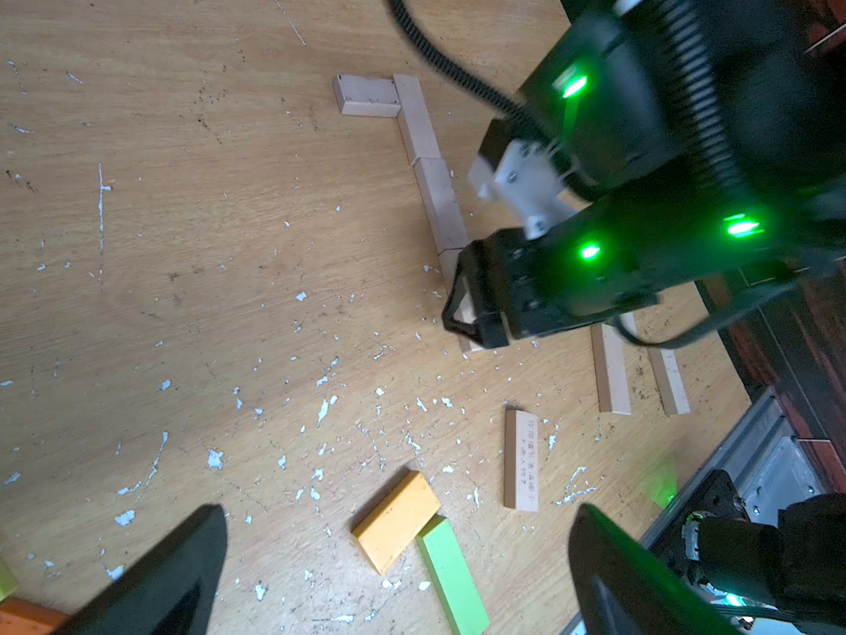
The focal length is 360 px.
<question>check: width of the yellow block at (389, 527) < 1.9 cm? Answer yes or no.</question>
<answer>no</answer>
